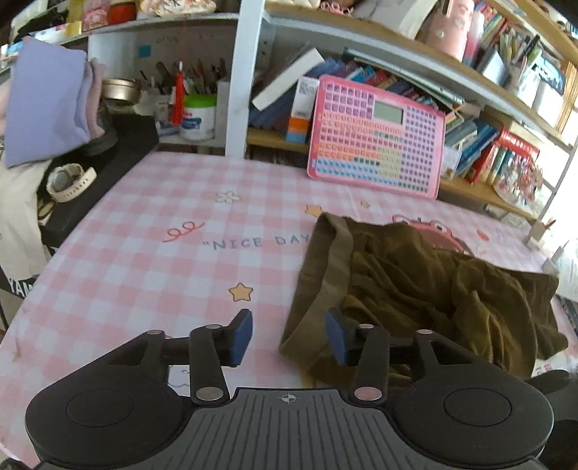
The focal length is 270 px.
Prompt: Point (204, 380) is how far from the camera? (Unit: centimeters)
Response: approximately 6.4 cm

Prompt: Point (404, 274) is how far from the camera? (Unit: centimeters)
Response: approximately 29.9 cm

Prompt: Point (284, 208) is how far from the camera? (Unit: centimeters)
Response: approximately 41.4 cm

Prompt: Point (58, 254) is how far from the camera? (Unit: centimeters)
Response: approximately 25.9 cm

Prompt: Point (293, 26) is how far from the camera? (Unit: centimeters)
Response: approximately 44.1 cm

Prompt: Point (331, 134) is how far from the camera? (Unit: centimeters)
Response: approximately 48.0 cm

